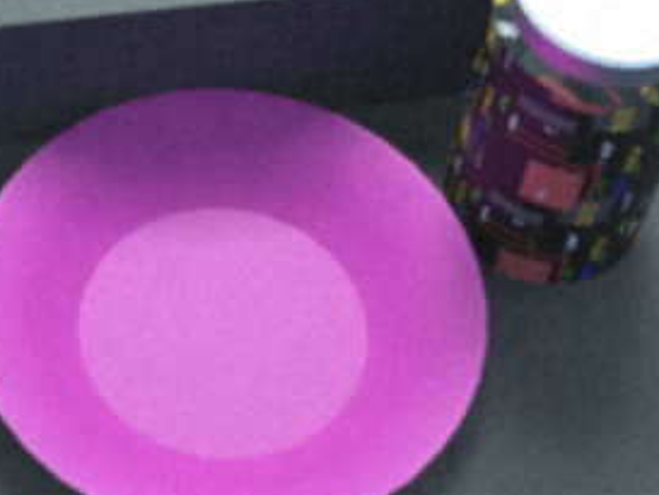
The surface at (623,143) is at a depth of 33 in.
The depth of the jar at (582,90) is 32 in.
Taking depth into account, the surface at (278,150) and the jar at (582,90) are 6 in apart.
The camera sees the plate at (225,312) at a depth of 35 in.
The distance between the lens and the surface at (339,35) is 36 in.
